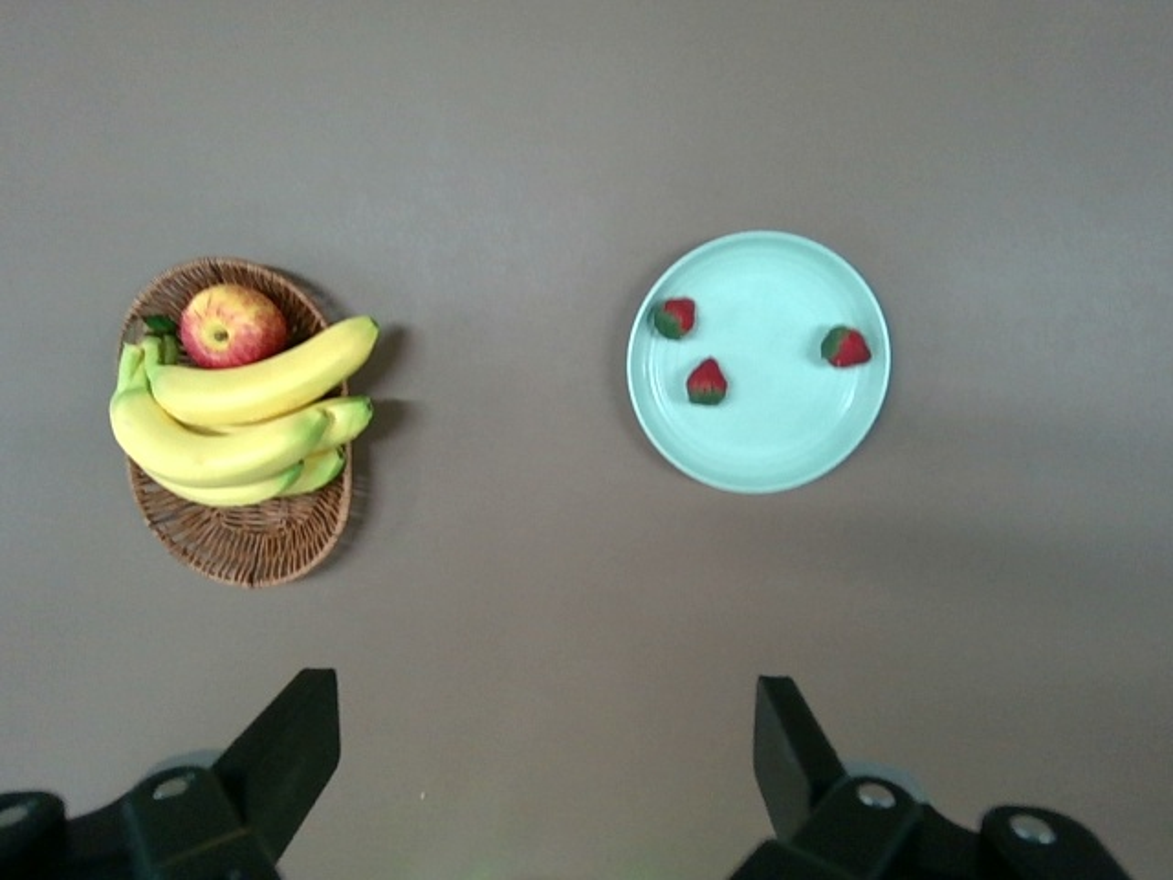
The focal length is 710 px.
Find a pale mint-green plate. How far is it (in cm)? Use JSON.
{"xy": [772, 292], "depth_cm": 55.1}
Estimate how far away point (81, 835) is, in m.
0.101
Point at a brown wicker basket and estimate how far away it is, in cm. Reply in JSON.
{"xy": [270, 541], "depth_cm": 63.2}
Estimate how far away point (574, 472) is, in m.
0.602
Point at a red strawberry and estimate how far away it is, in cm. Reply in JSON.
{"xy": [845, 347], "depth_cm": 52.9}
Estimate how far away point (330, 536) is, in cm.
60.7
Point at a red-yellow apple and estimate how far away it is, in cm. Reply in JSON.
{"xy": [230, 325], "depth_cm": 53.8}
